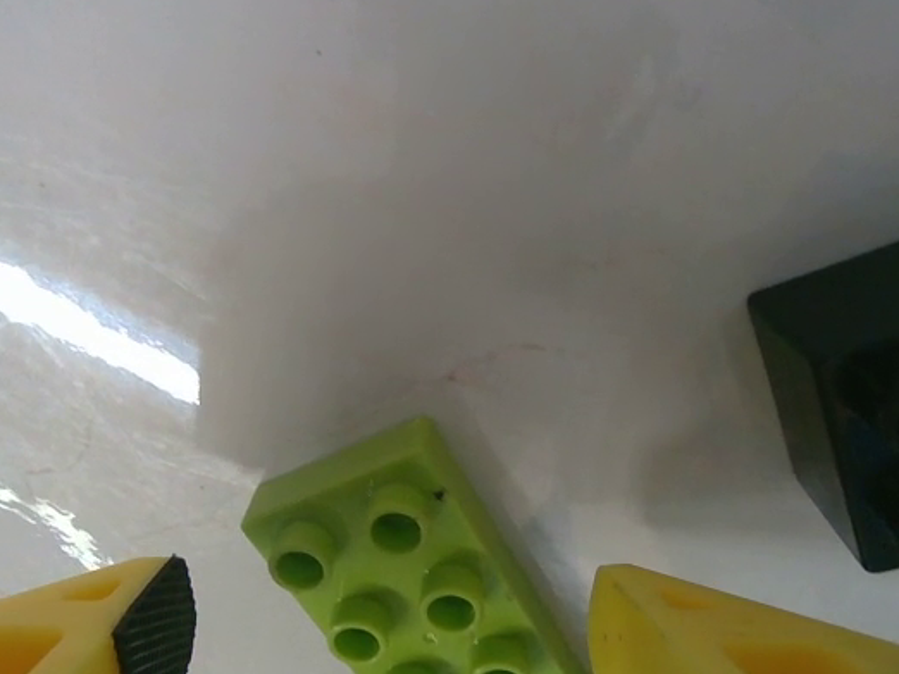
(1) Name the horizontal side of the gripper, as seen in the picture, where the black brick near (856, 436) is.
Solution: right
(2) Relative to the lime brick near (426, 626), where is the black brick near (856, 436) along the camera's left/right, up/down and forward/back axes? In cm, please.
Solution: 4.4 cm to the right, then 3.3 cm up, then 3.0 cm back
